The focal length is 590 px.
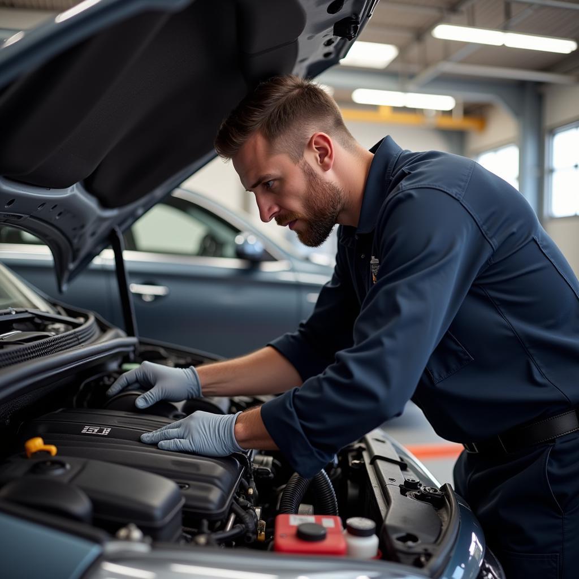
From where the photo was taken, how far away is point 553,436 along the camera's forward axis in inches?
49.4

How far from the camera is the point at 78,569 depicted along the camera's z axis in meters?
0.80

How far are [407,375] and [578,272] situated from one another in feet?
29.4

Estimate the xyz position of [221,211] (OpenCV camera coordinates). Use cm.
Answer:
(-43, -49, 367)

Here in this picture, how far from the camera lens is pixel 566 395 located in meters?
1.24

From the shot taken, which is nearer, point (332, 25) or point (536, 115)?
point (332, 25)

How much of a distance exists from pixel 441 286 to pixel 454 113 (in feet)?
38.5

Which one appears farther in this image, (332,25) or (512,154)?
(512,154)

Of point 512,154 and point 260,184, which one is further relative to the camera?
point 512,154

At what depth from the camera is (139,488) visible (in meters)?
0.93

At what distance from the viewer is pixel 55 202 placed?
1646mm

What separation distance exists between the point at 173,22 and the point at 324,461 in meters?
0.92

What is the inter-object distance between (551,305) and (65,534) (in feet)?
3.37

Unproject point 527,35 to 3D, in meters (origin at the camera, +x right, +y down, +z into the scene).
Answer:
(2.68, -2.85, 6.60)

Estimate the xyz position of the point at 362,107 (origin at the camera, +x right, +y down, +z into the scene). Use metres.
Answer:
(1.48, -3.71, 11.95)

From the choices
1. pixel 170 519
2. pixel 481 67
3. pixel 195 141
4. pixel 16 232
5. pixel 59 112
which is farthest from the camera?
pixel 481 67

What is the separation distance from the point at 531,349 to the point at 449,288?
288 mm

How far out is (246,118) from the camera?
140cm

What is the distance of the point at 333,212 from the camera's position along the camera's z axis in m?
1.44

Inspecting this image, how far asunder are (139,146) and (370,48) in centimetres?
634

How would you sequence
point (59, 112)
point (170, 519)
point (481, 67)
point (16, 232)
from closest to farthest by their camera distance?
point (170, 519) → point (59, 112) → point (16, 232) → point (481, 67)

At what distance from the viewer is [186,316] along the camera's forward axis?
3.39 metres

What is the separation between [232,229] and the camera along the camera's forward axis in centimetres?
364
